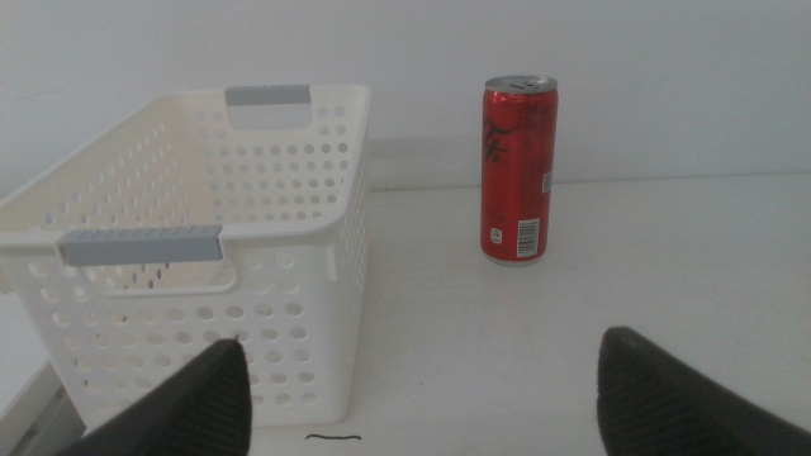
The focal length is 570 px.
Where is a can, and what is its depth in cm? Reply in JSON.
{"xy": [520, 107], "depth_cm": 40.0}
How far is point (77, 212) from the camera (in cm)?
35.0
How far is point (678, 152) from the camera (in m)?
0.627
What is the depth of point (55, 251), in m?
0.252
